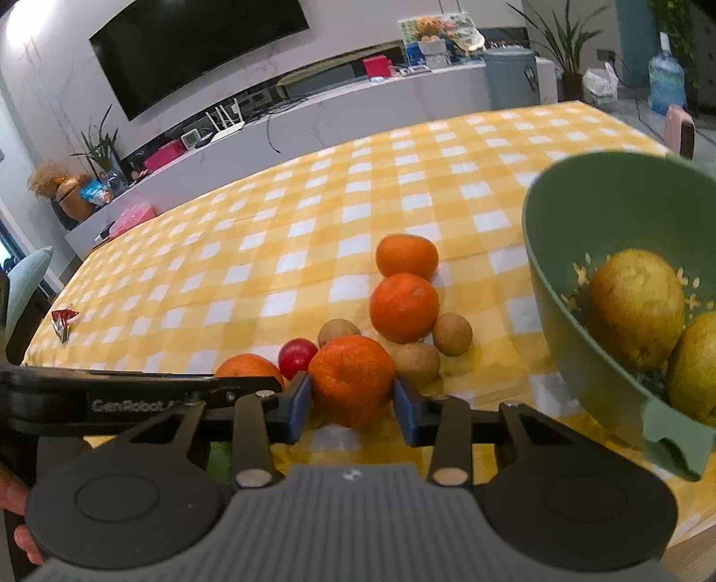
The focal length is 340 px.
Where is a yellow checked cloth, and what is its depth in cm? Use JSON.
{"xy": [247, 267], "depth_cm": 33.5}
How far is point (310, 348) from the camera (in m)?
0.209
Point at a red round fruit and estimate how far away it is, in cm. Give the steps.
Location: (296, 352)
Edge pixels: (284, 376), (305, 339)
Apparent span = sqrt((305 - 284)^2 + (376 - 339)^2) = 43 px
Actual span ≈ 2.7 cm
Distance from the camera = focal length * actual span / apparent span = 340 * 2.7 / 43 = 21.3 cm
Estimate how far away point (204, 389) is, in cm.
12.7
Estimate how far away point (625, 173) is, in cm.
16.0
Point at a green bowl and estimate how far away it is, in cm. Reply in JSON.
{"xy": [605, 203], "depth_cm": 17.5}
